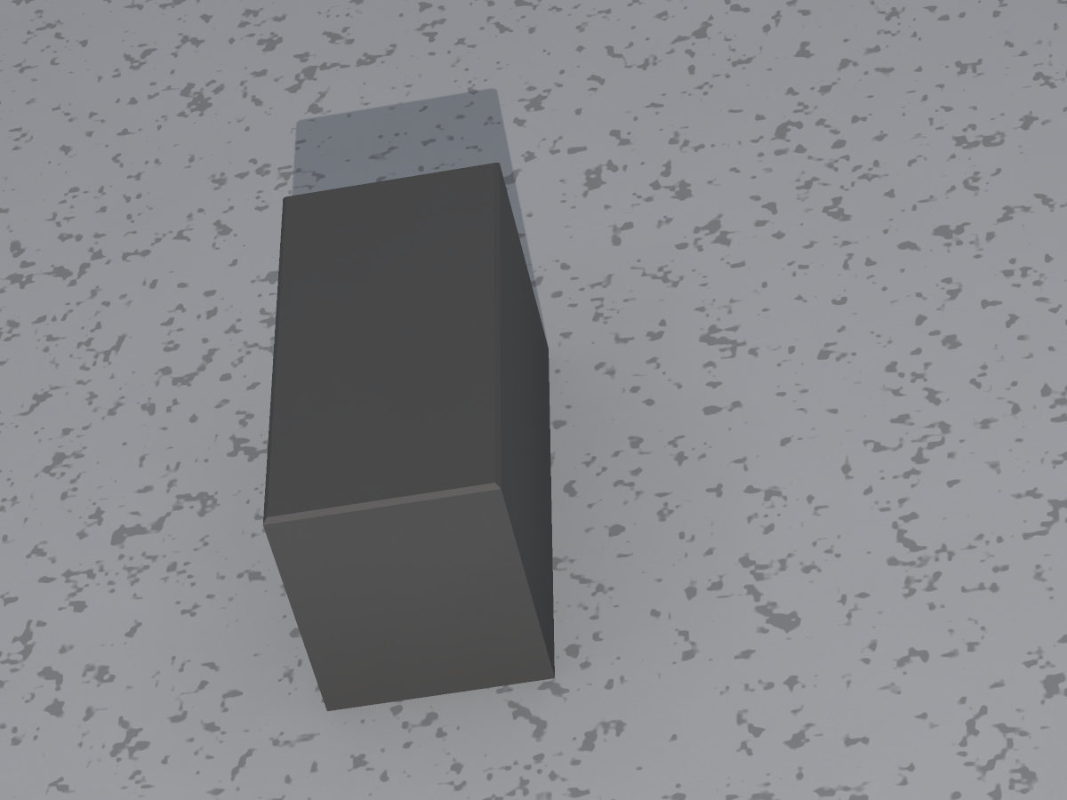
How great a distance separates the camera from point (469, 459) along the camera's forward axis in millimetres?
616

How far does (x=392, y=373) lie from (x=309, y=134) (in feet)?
0.46

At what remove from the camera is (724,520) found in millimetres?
660

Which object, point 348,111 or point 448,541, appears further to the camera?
point 348,111

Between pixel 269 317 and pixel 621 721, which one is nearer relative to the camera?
pixel 621 721

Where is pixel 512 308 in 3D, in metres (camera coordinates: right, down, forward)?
(-0.004, -0.016, 0.659)

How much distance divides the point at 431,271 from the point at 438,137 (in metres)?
0.11

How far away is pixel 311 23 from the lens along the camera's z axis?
2.598ft

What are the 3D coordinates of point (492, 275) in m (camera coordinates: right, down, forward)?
(-0.007, -0.021, 0.648)

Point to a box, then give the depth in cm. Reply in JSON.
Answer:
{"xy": [411, 440], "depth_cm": 62.2}

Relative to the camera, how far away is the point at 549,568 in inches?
25.74

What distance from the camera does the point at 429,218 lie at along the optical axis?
0.66 meters

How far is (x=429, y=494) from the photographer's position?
61.2 cm

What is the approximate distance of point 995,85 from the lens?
2.404 ft

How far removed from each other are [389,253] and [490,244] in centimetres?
1.8

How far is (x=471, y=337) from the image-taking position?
63.8 cm

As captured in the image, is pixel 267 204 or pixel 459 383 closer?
pixel 459 383
